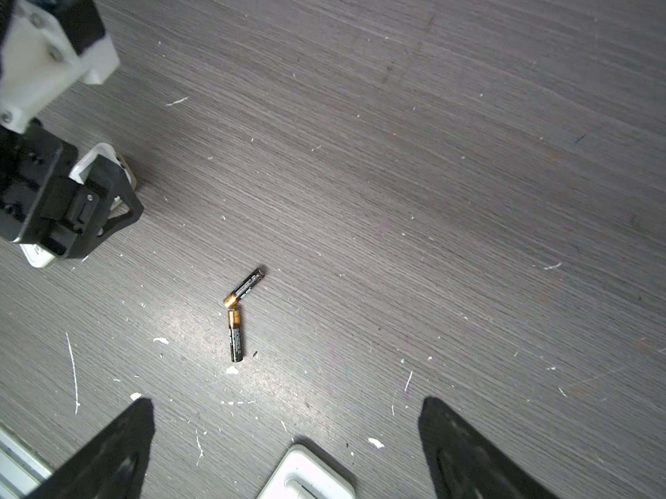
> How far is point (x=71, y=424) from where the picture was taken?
0.248 m or so.
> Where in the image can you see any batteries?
(x=236, y=335)
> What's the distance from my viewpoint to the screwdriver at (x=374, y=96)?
I don't see any screwdriver in this image.
